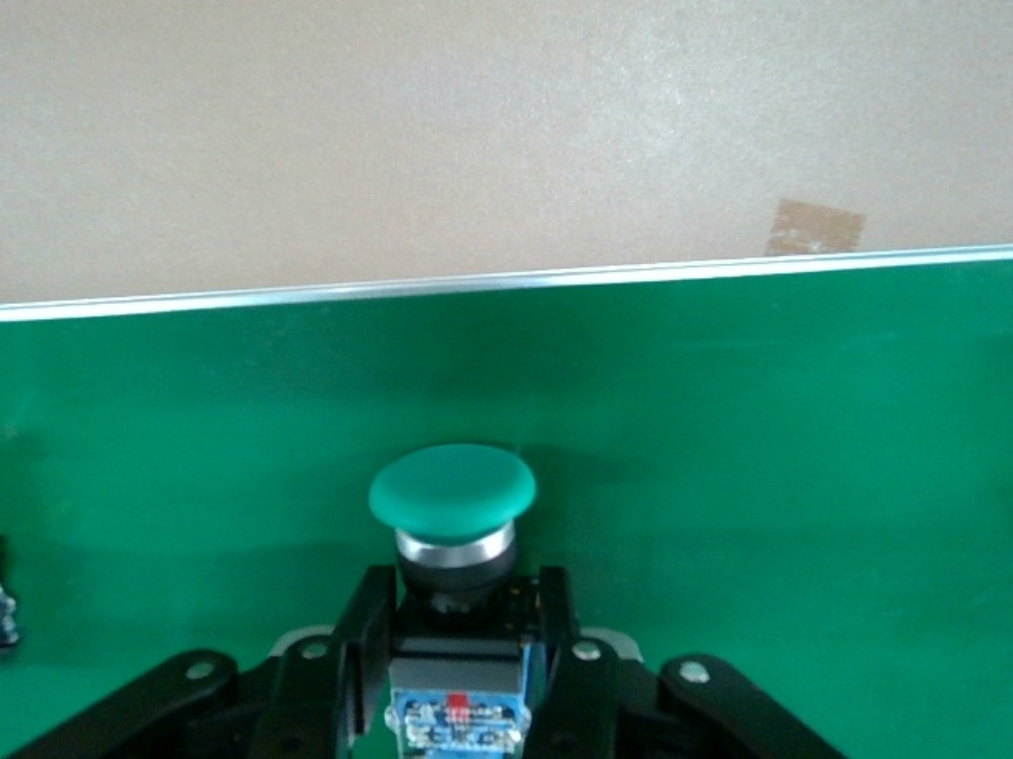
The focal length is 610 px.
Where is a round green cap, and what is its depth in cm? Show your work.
Pixel: (445, 494)
Edges: (369, 494), (534, 494)
Span in the image = 534 − 369 = 165 px
True span ≈ 3.8 cm
Distance from the camera = focal length × true span / span in the image = 610 × 3.8 / 165 = 14.0 cm
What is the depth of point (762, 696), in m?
0.10
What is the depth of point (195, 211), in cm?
21.6
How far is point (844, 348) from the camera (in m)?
0.14
